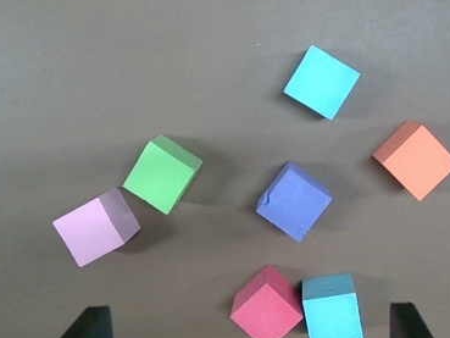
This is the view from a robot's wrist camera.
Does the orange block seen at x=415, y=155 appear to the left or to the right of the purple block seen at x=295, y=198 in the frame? right
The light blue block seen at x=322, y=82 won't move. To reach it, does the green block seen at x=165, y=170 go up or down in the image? up
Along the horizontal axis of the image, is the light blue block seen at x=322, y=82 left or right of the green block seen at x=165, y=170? right
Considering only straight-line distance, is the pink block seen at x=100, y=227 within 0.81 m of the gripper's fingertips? yes
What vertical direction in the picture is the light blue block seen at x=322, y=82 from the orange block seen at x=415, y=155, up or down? up
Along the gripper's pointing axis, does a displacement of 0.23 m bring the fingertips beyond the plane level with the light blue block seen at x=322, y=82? no
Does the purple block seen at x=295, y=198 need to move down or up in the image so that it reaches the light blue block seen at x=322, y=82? up
